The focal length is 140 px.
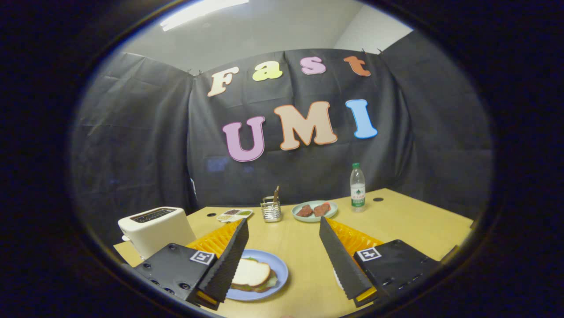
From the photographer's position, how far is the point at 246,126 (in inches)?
36.25

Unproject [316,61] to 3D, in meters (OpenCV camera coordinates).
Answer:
(0.245, -0.956, 0.867)

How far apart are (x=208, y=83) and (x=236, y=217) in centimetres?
127.1

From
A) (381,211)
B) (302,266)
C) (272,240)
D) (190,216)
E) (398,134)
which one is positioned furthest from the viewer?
(398,134)

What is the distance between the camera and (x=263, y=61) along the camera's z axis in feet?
2.997

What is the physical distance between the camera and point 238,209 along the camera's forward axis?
75.1 cm

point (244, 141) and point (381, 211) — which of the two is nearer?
point (381, 211)

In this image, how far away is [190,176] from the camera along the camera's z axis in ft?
3.107

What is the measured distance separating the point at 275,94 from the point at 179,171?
94.4 centimetres

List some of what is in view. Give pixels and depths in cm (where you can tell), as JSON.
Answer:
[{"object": "wooden table", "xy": [396, 220], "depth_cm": 35.9}, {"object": "blue plate", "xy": [277, 264], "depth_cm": 27.1}, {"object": "pale green plate", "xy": [314, 210], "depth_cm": 59.4}, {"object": "white toaster", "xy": [156, 229]}, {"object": "wire holder", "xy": [271, 210]}, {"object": "bread slice", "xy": [250, 271]}]

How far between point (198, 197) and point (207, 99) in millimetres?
914

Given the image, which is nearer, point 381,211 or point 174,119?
point 381,211

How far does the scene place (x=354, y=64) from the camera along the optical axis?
2.729ft

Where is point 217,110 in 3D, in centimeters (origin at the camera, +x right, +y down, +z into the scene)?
(-52.3, -47.1, 94.7)

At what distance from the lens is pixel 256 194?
0.914m

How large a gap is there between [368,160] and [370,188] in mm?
209

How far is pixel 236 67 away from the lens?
0.941m

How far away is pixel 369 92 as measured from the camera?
0.825m
